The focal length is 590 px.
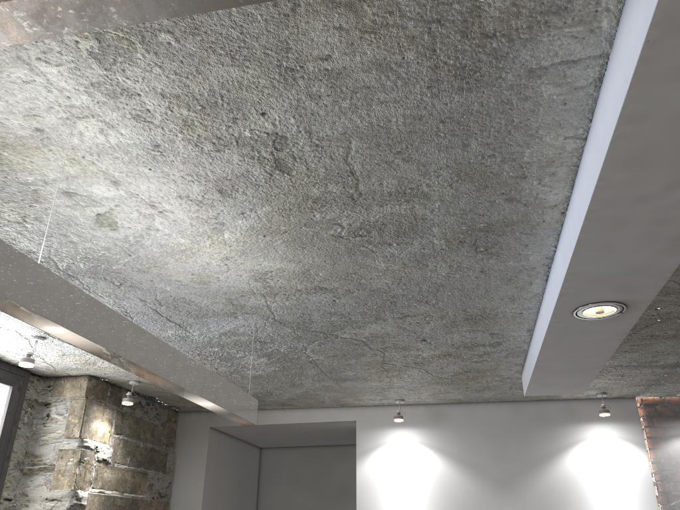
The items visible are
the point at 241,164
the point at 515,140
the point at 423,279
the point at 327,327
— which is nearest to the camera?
the point at 515,140

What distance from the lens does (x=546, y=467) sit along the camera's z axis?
14.6ft

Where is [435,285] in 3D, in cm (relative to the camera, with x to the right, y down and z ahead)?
(41, 13, 254)

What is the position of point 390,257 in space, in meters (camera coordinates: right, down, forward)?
(0.19, 0.01, 2.28)

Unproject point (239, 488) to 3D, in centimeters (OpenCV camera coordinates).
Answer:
(-96, 224, 565)

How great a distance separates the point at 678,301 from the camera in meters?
2.68

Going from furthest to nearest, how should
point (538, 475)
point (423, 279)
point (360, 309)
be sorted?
point (538, 475) > point (360, 309) > point (423, 279)

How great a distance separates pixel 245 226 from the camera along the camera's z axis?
206cm

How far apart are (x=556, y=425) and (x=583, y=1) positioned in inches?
157

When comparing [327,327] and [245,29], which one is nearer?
[245,29]

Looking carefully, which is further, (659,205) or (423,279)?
(423,279)

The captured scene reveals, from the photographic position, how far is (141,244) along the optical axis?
7.21 ft

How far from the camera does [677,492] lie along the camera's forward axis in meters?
3.77

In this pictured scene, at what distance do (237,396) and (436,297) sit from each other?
97cm

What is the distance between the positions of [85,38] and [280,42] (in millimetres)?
425

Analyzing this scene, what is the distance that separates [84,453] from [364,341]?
2067mm

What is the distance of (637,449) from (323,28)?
4.29m

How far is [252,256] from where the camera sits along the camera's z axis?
2289 mm

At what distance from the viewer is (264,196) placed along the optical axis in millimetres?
1883

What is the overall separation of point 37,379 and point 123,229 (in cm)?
250

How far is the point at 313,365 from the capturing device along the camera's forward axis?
3749mm

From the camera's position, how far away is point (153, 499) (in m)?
4.62

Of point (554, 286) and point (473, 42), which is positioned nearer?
point (473, 42)
